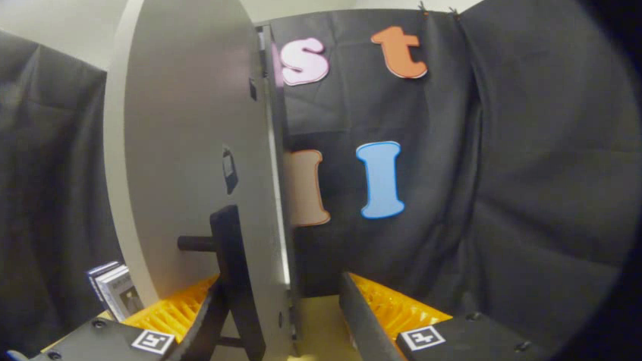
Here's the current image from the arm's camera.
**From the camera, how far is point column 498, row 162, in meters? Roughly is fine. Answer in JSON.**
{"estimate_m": 0.72}

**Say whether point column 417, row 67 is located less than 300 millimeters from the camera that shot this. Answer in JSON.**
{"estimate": false}

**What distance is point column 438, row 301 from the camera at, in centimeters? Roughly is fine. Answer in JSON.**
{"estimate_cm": 95}

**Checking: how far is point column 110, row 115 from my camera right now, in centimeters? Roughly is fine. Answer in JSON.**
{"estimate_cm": 8}

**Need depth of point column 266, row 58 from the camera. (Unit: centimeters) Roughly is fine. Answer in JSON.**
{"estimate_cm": 43}

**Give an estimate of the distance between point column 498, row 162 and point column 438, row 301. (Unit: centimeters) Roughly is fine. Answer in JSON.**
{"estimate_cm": 76}

